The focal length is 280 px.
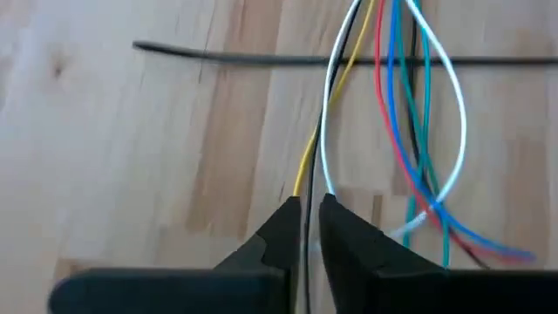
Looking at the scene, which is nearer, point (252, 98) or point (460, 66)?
point (252, 98)

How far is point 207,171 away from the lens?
0.487 ft

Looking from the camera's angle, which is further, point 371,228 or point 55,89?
point 55,89

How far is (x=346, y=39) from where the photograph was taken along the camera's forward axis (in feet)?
0.56

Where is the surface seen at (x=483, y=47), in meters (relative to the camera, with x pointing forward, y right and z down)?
(0.182, 0.132, -0.073)

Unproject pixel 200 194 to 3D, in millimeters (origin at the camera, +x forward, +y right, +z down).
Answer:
(146, -41, 18)

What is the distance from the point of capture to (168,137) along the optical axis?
149 mm

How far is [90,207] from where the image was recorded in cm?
13.9

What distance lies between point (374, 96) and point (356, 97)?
1.1 cm

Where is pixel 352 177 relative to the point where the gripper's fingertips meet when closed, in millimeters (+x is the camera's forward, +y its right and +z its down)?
(48, 30, -9)

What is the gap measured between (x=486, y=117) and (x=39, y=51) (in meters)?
0.26

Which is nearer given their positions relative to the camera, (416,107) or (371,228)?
(371,228)

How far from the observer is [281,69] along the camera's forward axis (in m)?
0.16

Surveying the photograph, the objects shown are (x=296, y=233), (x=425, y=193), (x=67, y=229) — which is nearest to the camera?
(x=296, y=233)

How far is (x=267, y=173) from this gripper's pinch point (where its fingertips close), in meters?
0.05

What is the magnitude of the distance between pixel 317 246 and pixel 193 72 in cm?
11.6

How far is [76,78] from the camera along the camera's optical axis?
147 mm

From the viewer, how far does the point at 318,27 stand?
17.0 centimetres

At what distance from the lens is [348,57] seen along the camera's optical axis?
0.17 meters

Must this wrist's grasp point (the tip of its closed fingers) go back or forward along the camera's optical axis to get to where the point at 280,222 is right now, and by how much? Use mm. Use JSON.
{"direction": "back", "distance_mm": 30}

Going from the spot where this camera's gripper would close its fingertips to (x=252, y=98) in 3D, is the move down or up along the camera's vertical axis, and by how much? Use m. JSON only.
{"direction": "up", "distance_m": 0.053}

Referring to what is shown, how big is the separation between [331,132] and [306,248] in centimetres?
6.5

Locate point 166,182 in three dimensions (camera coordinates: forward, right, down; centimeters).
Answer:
(14.5, -5.9, 1.2)

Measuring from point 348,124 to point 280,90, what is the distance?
0.04m

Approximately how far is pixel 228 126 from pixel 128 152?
0.05 m

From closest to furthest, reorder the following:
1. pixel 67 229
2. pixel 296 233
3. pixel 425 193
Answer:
1. pixel 296 233
2. pixel 67 229
3. pixel 425 193

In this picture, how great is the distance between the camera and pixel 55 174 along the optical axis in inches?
5.47
